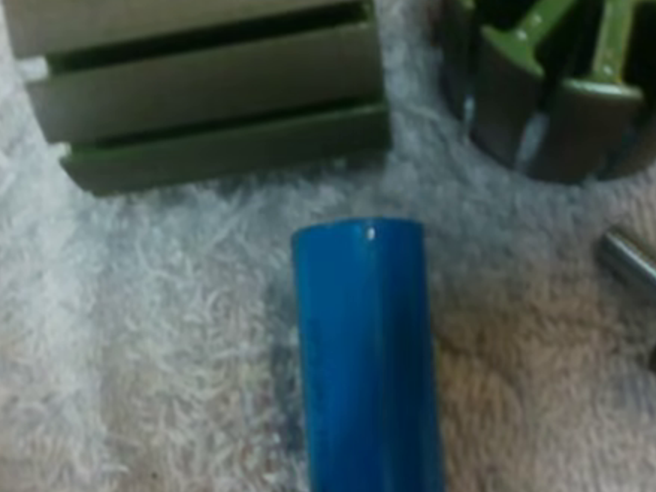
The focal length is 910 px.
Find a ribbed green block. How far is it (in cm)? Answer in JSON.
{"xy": [202, 63], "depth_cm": 10.3}
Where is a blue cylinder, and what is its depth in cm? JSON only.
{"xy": [363, 401], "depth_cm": 9.7}
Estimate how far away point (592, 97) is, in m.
0.095
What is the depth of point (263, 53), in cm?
10.2
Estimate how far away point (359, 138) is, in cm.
11.4
